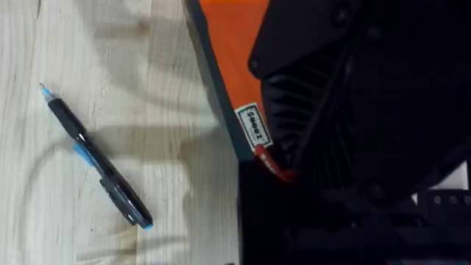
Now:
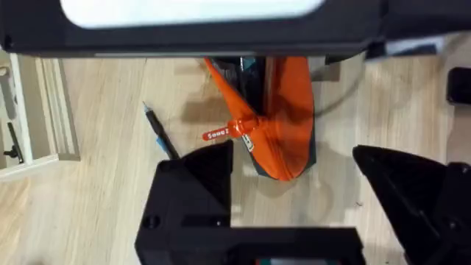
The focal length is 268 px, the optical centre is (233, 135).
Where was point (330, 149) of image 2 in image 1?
hidden
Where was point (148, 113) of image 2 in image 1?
[53, 104]
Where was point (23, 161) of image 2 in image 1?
out of view
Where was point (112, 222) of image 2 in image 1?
out of view
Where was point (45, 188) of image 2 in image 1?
out of view
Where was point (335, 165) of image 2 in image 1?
hidden
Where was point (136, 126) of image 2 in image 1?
[30, 127]
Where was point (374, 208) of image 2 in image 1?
hidden
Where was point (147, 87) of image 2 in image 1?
[46, 59]
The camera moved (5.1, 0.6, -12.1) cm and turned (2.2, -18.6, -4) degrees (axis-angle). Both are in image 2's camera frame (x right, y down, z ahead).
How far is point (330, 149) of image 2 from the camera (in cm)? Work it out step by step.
In image 1: hidden, so can't triangulate
Depth by eye ≈ 35.0 cm
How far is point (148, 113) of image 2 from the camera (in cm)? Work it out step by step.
In image 1: (53, 104)
Lens distortion: small
Without the rotation = (53, 104) rotated by (-2.2, 18.6, 4) degrees = (162, 110)
Shift in x = 162 − 148 = 14 px
Pixels from centre = 162 − 233 = -71 px
Depth = (focal length × move right − pixels from centre × move ahead) ÷ shift = (268 × 5.1 − (-71) × (-12.1)) ÷ 14 = (1366.8 − 859.1) ÷ 14 = 507.7 ÷ 14 = 36.3 cm
